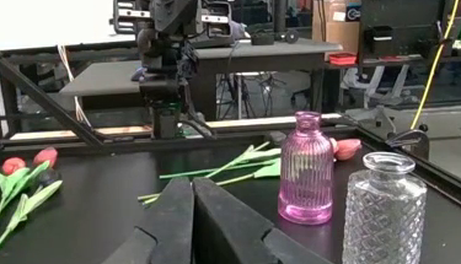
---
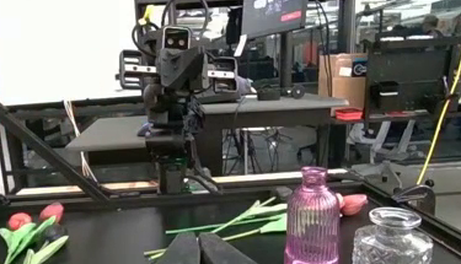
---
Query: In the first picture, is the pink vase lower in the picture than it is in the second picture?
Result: No.
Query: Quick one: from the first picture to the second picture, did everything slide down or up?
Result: Down.
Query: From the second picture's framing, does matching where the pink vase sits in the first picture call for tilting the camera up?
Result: No.
